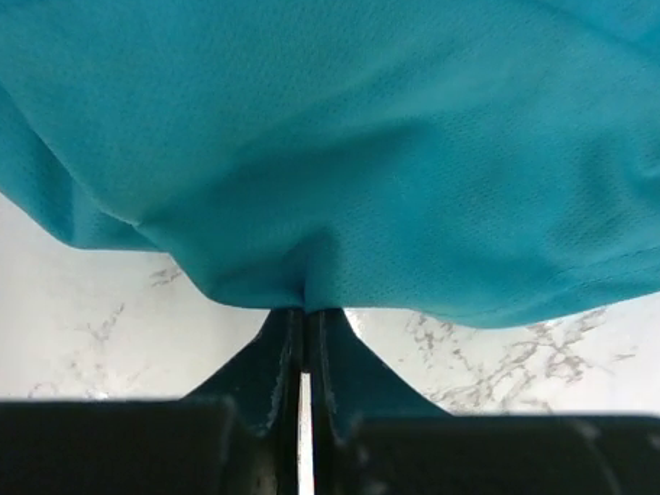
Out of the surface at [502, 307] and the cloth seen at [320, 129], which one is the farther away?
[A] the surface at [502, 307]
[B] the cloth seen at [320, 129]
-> [A]
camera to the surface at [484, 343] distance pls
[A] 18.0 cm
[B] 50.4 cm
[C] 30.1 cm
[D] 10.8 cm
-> [A]
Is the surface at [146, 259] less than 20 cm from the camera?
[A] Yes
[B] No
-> [A]
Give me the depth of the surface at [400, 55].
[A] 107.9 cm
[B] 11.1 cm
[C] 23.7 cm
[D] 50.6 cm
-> [B]
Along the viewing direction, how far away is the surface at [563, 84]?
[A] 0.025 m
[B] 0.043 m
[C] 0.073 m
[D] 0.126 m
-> [D]
